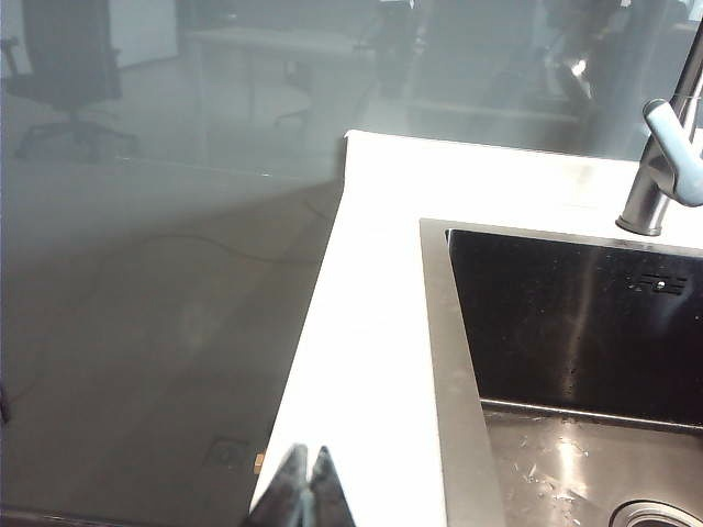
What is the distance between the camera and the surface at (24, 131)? Maybe 623 mm.
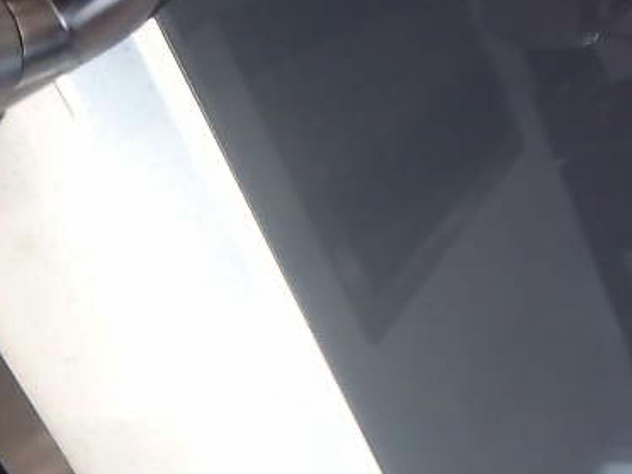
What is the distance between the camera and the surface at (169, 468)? Maybe 359 mm.
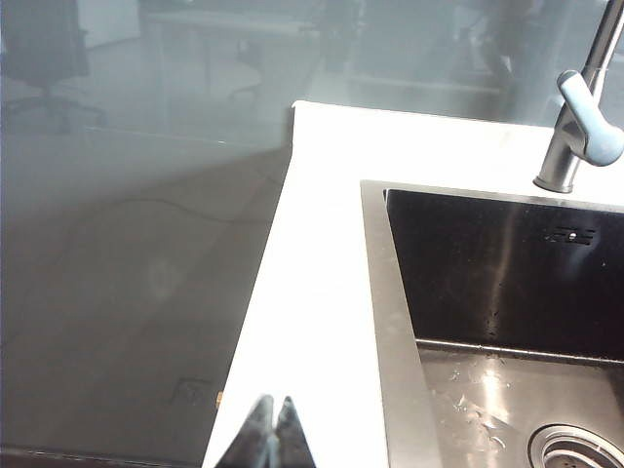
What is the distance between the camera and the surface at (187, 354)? Maybe 781 mm.
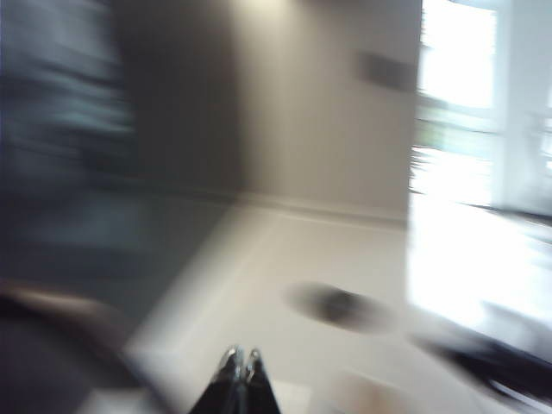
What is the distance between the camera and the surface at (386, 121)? Maybe 1295 mm.
